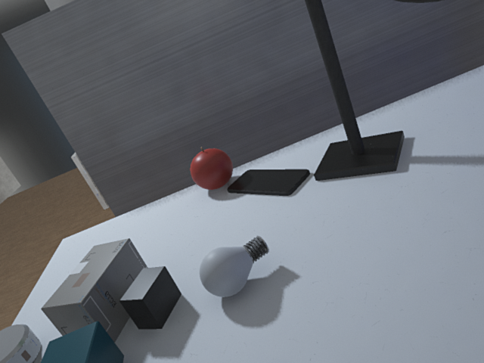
Give an estimate of the distance between the block at column 151, row 298 and the box at column 96, row 290.
A. 7 cm
B. 10 cm
A

Can you tell how far the block at column 151, row 298 is from the camera?
A. 48 cm
B. 99 cm
A

Which has the larger distance to the camera, the box at column 96, row 290 or the phone at column 269, row 181?
A. the box
B. the phone
B

I wonder if the spot at pixel column 143, row 325 is further away from the camera than the spot at pixel column 285, row 179.
A. Yes
B. No
B

Next: depth of the spot at pixel column 280, row 51 minus depth of the bulb at column 230, row 267.
A. 60 cm
B. 30 cm
A

Report the depth value at the spot at pixel column 138, row 283.
A. 50 cm
B. 35 cm
A

Of the spot at pixel column 368, row 165 and the spot at pixel column 168, row 274, which is a longer way from the camera?
A. the spot at pixel column 168, row 274
B. the spot at pixel column 368, row 165
B

